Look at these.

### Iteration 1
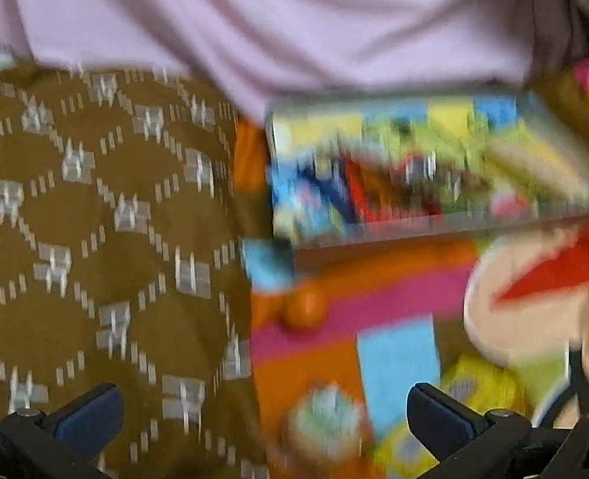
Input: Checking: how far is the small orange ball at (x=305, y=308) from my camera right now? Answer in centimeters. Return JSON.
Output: {"answer_cm": 30.4}

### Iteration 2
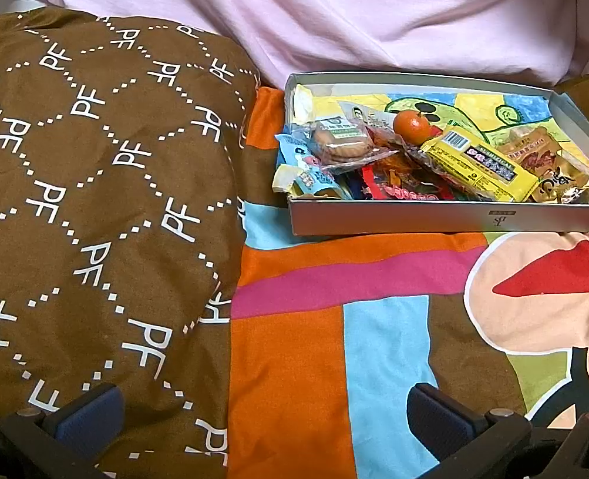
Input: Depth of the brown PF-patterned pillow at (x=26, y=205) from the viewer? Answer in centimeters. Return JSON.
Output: {"answer_cm": 27.0}
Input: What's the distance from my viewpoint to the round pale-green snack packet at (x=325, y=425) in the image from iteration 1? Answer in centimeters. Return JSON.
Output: {"answer_cm": 24.8}

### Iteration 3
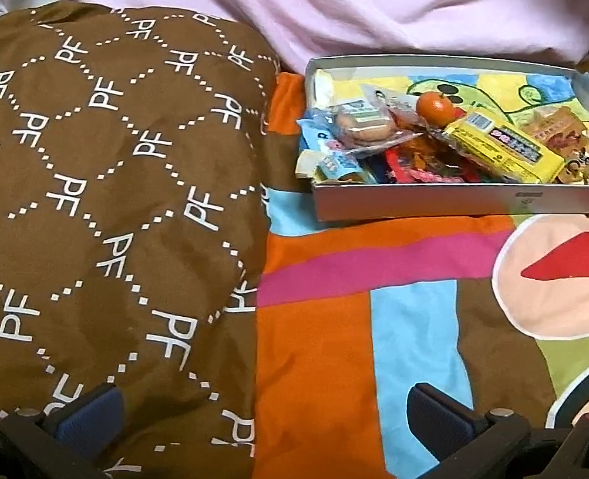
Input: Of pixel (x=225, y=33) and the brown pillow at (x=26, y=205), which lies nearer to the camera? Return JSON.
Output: {"answer": "brown pillow at (x=26, y=205)"}
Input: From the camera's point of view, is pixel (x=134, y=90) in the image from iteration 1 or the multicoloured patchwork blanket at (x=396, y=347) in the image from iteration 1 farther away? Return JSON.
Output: {"answer": "pixel (x=134, y=90) in the image from iteration 1"}
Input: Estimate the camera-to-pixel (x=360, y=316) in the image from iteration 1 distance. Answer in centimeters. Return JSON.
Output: {"answer_cm": 32.2}
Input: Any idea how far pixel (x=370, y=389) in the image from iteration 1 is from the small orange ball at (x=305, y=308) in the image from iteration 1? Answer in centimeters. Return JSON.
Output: {"answer_cm": 7.3}
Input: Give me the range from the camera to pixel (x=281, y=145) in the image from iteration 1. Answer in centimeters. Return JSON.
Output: {"answer_cm": 49.0}
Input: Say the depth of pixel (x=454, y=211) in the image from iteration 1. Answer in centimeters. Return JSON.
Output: {"answer_cm": 37.9}
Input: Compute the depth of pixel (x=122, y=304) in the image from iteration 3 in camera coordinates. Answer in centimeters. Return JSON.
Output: {"answer_cm": 23.3}
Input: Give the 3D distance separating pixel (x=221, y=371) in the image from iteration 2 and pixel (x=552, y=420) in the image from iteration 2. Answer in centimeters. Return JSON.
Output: {"answer_cm": 21.9}
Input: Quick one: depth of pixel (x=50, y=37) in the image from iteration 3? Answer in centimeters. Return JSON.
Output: {"answer_cm": 34.1}
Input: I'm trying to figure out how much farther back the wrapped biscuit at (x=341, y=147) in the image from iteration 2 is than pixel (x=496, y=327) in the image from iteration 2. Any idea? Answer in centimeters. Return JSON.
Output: {"answer_cm": 5.8}
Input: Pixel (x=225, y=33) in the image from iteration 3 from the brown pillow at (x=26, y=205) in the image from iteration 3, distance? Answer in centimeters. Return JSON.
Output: {"answer_cm": 27.2}
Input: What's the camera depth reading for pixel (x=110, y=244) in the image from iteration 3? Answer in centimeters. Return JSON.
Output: {"answer_cm": 26.7}
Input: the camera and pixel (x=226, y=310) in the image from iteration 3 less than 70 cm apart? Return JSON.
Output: {"answer": true}
